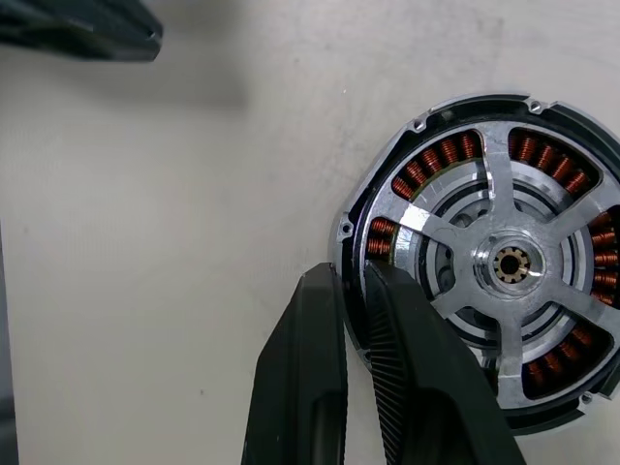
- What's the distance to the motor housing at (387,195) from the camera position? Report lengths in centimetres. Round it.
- 11 centimeters
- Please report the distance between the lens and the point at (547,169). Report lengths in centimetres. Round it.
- 11 centimeters
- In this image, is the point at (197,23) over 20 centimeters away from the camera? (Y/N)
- N
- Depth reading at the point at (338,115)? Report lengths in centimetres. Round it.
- 13 centimeters
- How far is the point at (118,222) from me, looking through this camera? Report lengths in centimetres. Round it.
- 12 centimeters
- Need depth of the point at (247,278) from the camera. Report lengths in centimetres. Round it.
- 13 centimeters
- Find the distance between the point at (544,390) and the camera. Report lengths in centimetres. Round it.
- 10 centimeters
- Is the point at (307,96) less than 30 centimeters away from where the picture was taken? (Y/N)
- Y
